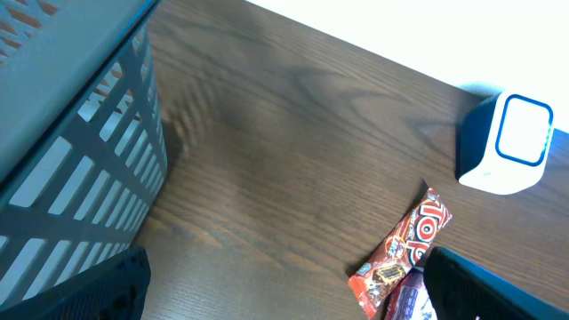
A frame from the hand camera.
Question: distance left right from fingers to the basket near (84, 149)? Roughly is fine.
Answer: Left: 4 inches

Question: need to line up on the orange-red candy bar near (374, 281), how much each way
Roughly is fine.
Answer: Right: 4 inches, down: 8 inches

Question: How deep is the orange-red candy bar relative to the fingertips, in the gripper's pointing direction? Roughly is fine.
Answer: 6 inches

Question: Give the along-axis distance from the fingertip plane to the basket. Roughly is fine.
Answer: 2 inches

